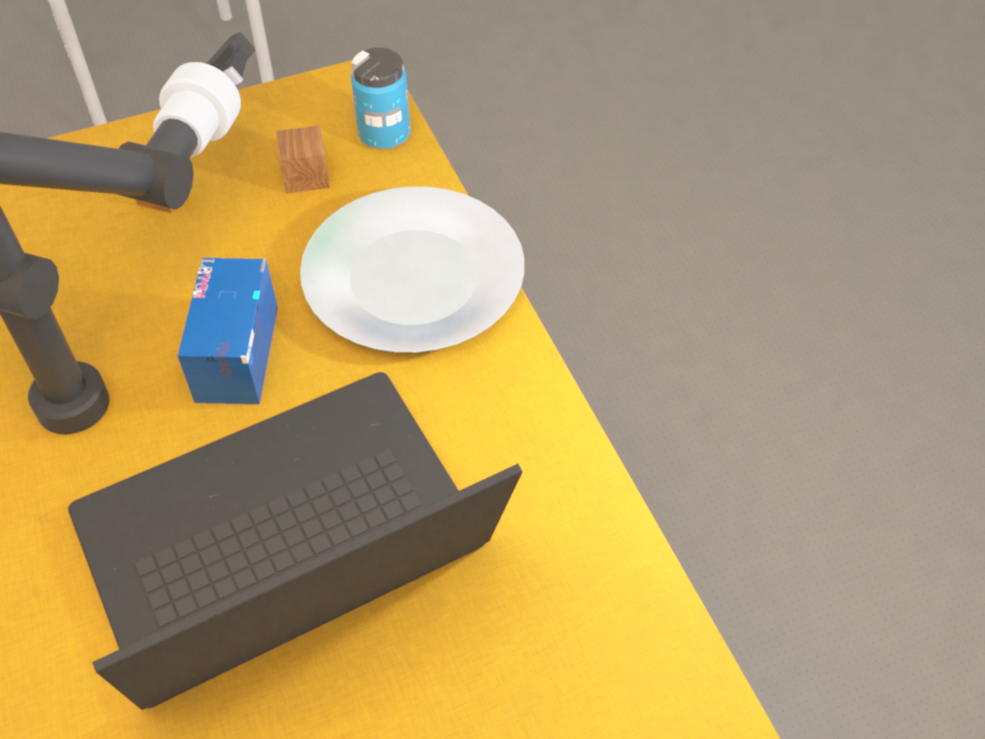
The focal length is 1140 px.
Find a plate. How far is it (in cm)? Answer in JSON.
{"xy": [412, 269], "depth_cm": 130.0}
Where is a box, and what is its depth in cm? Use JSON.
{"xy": [229, 331], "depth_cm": 114.6}
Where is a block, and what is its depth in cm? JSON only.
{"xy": [302, 159], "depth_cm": 134.5}
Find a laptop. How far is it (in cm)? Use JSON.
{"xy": [268, 528], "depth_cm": 108.6}
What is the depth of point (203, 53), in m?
2.776
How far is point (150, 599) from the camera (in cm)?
104.2
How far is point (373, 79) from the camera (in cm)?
134.0
